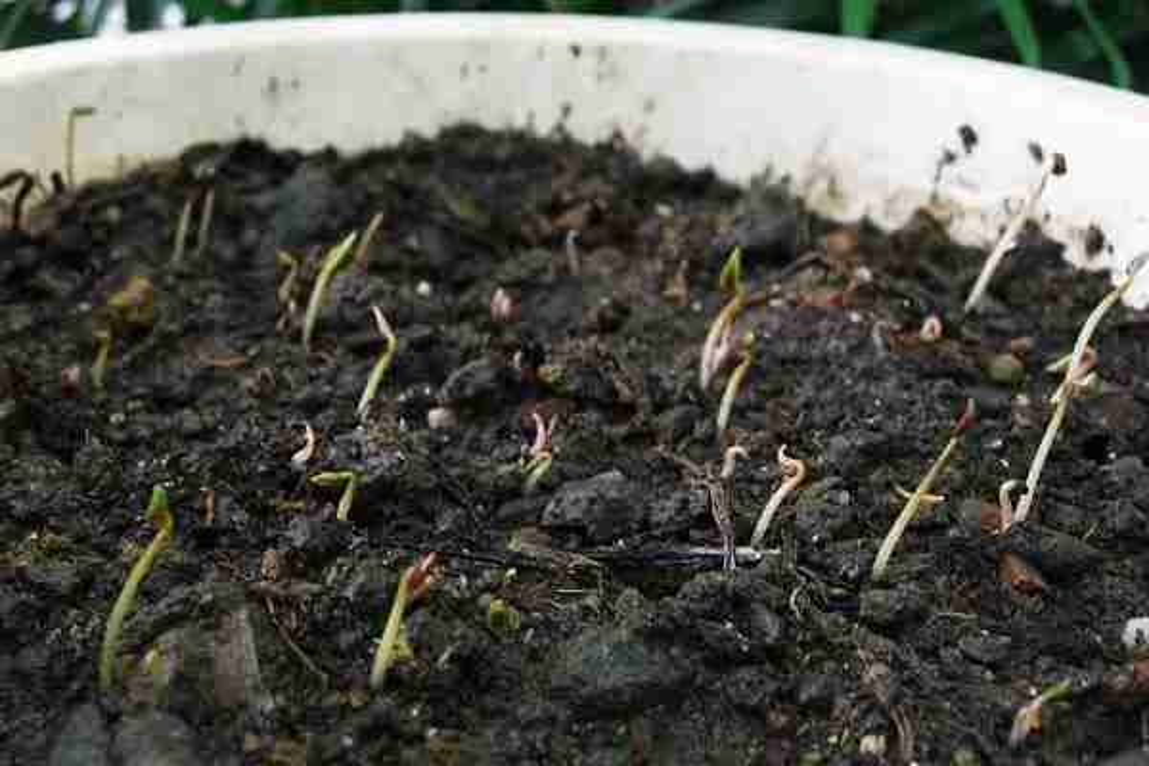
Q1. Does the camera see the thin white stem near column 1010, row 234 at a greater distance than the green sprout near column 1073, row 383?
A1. yes

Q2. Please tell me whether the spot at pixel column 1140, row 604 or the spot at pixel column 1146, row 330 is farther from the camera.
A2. It's the spot at pixel column 1146, row 330.

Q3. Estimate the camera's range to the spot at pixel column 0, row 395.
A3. Approximately 31.4 cm.

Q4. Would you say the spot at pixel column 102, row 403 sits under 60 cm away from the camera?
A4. yes

